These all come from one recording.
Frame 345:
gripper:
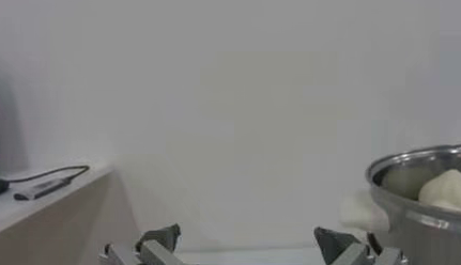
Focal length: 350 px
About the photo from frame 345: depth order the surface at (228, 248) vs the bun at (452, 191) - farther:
the surface at (228, 248)
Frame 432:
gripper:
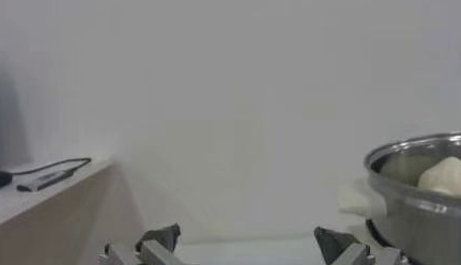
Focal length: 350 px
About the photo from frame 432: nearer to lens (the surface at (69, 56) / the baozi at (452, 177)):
the baozi at (452, 177)
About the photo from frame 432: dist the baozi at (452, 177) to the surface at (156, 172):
53.0 cm
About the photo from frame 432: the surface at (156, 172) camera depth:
73.5 cm
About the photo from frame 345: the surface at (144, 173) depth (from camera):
73.0 cm
